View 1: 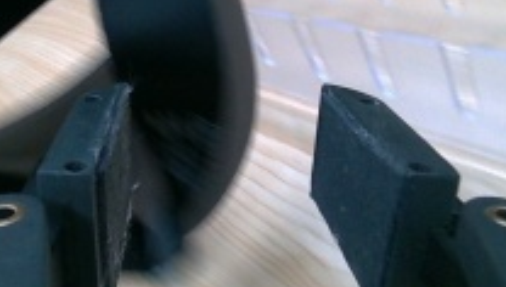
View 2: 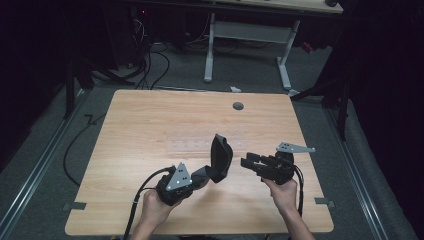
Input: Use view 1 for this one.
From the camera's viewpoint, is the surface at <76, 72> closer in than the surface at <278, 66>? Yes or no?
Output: No.
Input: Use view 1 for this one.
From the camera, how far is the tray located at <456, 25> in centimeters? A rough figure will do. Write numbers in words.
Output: Thirty centimetres.
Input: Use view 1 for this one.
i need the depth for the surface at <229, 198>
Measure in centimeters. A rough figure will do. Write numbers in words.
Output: Twenty-nine centimetres.
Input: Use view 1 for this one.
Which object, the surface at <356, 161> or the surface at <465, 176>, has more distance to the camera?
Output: The surface at <465, 176>.
